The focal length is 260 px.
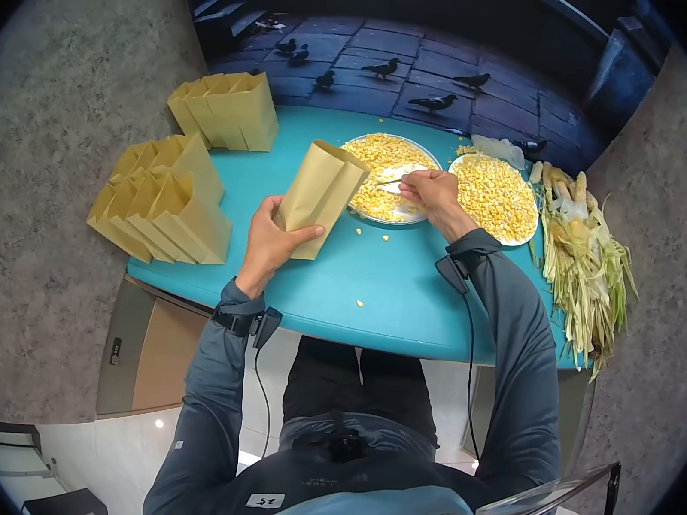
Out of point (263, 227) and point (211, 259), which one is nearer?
point (263, 227)

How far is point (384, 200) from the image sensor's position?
0.522 m

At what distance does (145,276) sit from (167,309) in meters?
0.243

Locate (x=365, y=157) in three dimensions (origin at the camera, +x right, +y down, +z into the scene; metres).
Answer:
(0.049, -0.218, 0.545)

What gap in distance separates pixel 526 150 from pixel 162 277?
3.294ft

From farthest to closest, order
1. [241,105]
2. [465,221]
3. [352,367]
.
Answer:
[352,367]
[241,105]
[465,221]

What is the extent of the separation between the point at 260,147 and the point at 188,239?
30.9 centimetres

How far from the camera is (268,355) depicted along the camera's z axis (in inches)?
41.19

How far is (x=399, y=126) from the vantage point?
63.9cm

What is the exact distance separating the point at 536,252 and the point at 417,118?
45.4 centimetres

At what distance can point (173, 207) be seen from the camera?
36.0 cm

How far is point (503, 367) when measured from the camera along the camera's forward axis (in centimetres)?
30.7

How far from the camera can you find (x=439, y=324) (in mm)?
441

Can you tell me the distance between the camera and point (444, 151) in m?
0.601

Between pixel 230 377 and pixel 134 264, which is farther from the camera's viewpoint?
pixel 134 264

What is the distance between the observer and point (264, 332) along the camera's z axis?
0.394 meters

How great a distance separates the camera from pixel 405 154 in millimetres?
566

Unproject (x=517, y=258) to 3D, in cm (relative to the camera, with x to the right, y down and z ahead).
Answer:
(38.4, 0.1, 49.0)

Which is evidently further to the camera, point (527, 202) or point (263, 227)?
point (527, 202)

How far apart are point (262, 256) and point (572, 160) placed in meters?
0.853

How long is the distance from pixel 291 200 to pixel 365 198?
17.8cm

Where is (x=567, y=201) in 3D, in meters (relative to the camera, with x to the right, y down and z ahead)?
(0.566, -0.140, 0.474)

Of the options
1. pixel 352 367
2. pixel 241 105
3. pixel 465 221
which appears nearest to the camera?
pixel 465 221
